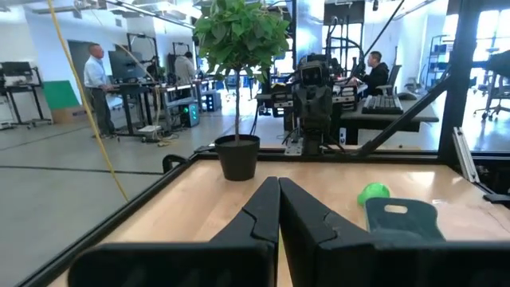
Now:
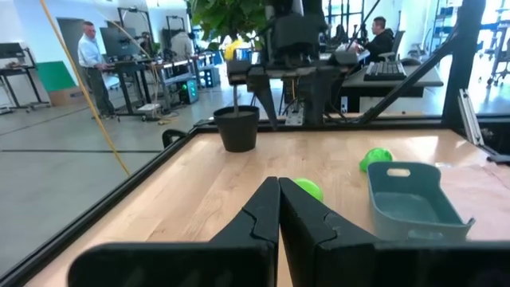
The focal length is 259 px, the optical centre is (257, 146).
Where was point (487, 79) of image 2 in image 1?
[481, 113]
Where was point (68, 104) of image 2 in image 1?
[70, 122]
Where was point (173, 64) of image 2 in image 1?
[176, 88]
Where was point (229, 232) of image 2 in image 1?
on the gripper
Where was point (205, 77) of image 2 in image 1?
[206, 102]
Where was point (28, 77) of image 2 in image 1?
[33, 95]
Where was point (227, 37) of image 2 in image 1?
[232, 69]
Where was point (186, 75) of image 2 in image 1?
[188, 99]
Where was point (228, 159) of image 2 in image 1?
[227, 188]
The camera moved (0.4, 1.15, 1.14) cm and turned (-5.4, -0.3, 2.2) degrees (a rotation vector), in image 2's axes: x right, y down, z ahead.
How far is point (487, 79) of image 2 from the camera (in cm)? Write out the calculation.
In image 1: (481, 113)
Lens distortion: small
With the camera's turn undone = (481, 113) rotated by (5.4, 0.3, -2.2) degrees = (486, 79)
Shift in x = 486 − 487 = -1 px, too small to triangulate
Depth by eye ≈ 427.9 cm
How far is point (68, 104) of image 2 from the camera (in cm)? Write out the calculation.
In image 1: (70, 122)
Lens distortion: small
With the camera's turn undone = (70, 122) rotated by (5.4, 0.3, -2.2) degrees = (69, 105)
Shift in x = 69 − 68 = 1 px, too small to triangulate
Depth by eye ≈ 571.5 cm
